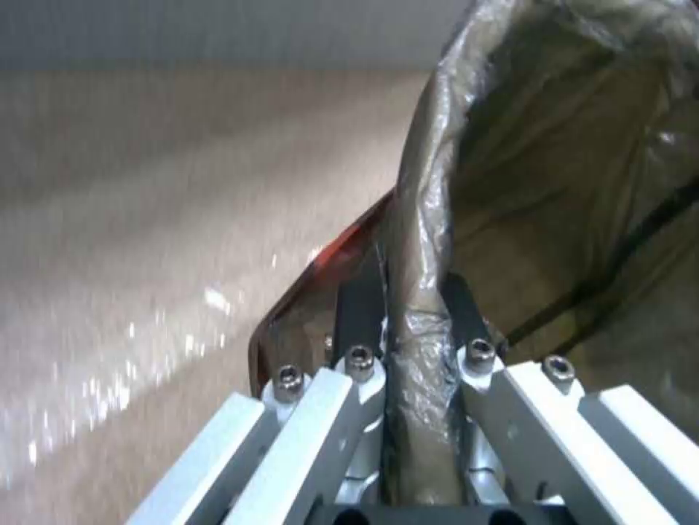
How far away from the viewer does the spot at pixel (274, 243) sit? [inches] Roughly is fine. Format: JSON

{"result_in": 14}

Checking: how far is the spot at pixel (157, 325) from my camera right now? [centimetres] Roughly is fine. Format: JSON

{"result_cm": 27}

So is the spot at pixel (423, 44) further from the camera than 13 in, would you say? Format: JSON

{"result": true}

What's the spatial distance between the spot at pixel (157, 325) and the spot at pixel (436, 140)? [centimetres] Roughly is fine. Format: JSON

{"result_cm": 24}

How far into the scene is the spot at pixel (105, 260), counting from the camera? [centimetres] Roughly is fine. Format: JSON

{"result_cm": 27}

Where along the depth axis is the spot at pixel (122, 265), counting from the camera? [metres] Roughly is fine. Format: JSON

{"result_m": 0.28}

